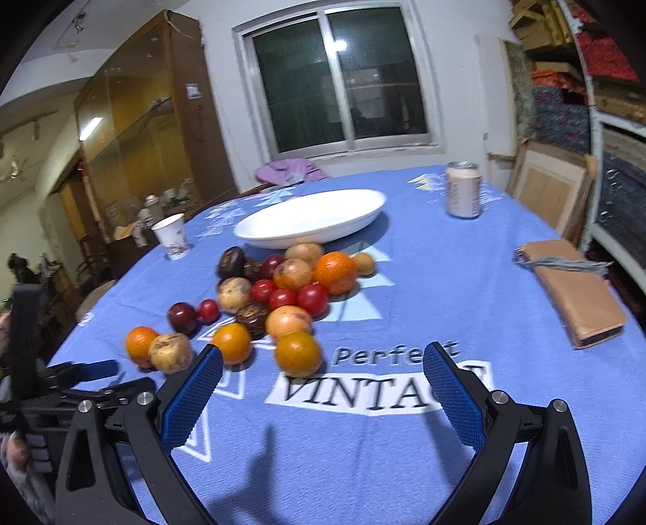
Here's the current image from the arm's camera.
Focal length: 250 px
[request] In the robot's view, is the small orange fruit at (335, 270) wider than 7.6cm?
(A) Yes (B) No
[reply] (B)
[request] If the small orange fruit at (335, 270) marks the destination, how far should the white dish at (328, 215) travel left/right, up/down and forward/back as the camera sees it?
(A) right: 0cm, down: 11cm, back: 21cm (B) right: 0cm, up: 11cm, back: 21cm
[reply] (A)
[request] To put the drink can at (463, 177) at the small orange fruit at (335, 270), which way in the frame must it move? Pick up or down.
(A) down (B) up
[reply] (A)
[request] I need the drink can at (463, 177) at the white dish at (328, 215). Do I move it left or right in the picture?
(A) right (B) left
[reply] (B)
